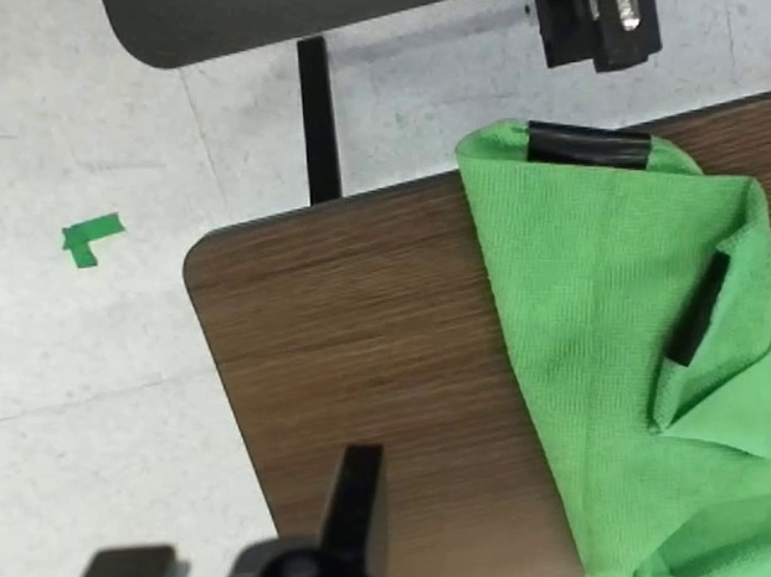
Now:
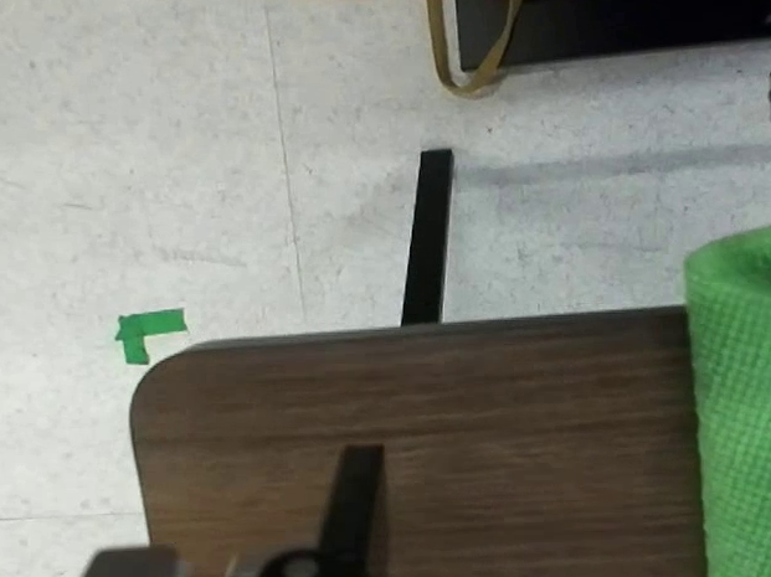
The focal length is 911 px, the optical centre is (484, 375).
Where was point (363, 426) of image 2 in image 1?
[317, 258]
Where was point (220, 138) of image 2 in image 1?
[116, 55]
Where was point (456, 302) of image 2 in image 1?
[351, 167]
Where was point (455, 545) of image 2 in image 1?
[377, 311]
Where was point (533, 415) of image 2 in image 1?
[403, 236]
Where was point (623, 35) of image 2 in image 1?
out of view
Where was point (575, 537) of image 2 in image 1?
[437, 296]
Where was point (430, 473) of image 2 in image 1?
[357, 276]
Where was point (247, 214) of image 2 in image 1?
[155, 119]
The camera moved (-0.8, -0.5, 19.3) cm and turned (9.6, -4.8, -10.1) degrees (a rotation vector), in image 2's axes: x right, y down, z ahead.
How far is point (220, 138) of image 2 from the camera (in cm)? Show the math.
In image 1: (116, 55)
Lens distortion: small
Corrected for the turn = (116, 55) rotated by (-9.6, 4.8, 10.1) degrees = (260, 176)
Shift in x = 260 − 220 = 40 px
Pixels from centre = 260 − 484 = -224 px
Depth = (focal length × move right − pixels from centre × move ahead) / shift = (911 × (-0.8) − (-224) × 19.3) / 40 = (-728.8 − (-4323.2)) / 40 = 3594.4 / 40 = 89.9 cm
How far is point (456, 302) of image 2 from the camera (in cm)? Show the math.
In image 1: (351, 167)
Lens distortion: small
Corrected for the turn = (351, 167) rotated by (-9.6, 4.8, 10.1) degrees = (454, 311)
Shift in y = 311 − 302 = 9 px, too small to triangulate
Depth by eye ≈ 90.7 cm
